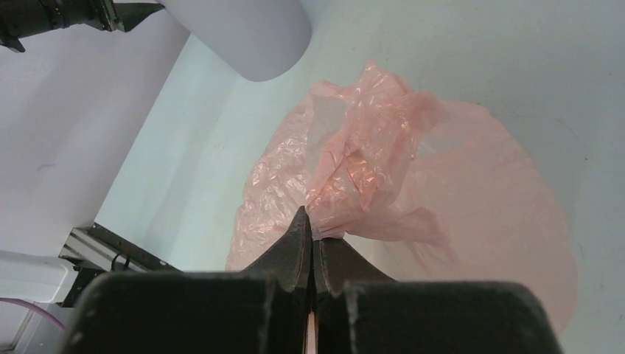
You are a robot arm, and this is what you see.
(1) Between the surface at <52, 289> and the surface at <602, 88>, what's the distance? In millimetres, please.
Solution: 807 mm
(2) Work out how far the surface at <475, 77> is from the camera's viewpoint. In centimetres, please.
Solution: 48.5 cm
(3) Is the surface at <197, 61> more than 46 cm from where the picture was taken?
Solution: yes
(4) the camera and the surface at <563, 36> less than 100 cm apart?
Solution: yes
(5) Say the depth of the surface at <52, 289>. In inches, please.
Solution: 18.0 in
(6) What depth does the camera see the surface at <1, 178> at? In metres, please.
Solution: 0.643 m
